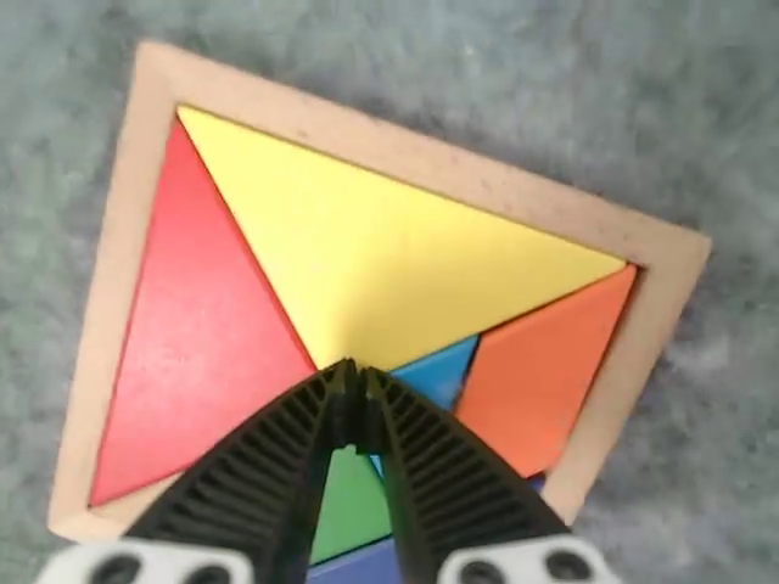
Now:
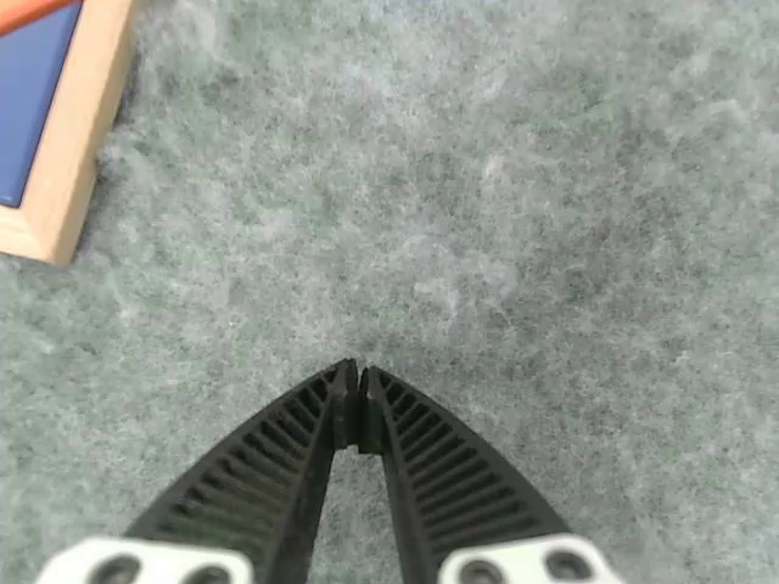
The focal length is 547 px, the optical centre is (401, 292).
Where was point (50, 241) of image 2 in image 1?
out of view
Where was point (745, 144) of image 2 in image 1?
out of view
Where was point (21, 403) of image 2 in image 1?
out of view
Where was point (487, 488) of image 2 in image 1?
on the gripper
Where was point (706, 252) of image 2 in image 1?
out of view
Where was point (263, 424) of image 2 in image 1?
on the gripper
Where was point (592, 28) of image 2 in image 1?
out of view
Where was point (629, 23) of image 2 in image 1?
out of view
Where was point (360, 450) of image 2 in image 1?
on the gripper
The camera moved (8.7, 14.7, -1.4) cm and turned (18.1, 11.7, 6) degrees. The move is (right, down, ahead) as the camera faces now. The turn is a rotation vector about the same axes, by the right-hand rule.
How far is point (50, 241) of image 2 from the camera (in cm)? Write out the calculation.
Match in image 1: out of view, so can't triangulate
Depth by eye ~ 12.2 cm
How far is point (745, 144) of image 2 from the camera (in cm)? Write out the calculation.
Match in image 1: out of view, so can't triangulate
Depth by eye ~ 15.7 cm
